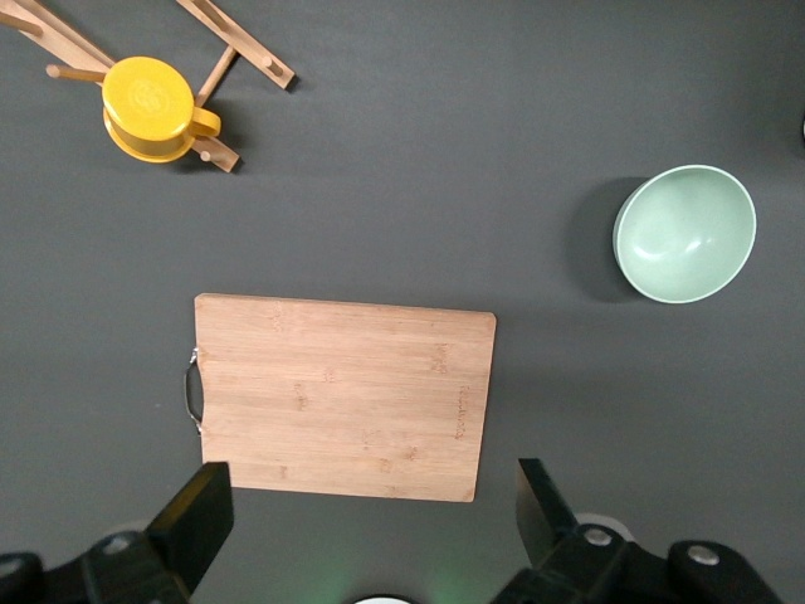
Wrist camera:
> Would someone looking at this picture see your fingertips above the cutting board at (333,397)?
No.
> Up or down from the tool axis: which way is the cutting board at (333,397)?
Shift down.
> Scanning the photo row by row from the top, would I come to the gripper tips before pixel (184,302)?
No.
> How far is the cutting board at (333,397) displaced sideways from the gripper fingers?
I'd say 7.3 centimeters to the left.
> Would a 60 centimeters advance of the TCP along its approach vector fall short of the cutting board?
No.
